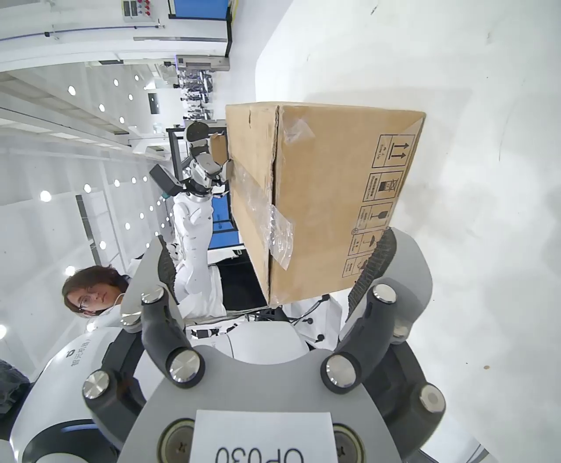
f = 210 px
Depth to the surface at (327,185), please.
=> Approx. 0.22 metres.
Estimate the distance from the camera to the surface at (453,76).
=> Approx. 0.17 metres.
What's the 3D distance the surface at (351,169) to the surface at (368,42)?
=> Approx. 0.18 metres.
Let me know the depth of the surface at (437,258).
=> Approx. 0.21 metres.
Can you tell how far the surface at (368,42) is from the camera?
=> Approx. 0.25 metres.
Is the surface at (317,268) in front of the surface at (463,55), as seen from the camera? (Y/N)
=> N.
Please tell me the depth of the surface at (351,169) as seen from the camera.
=> Approx. 0.22 metres.
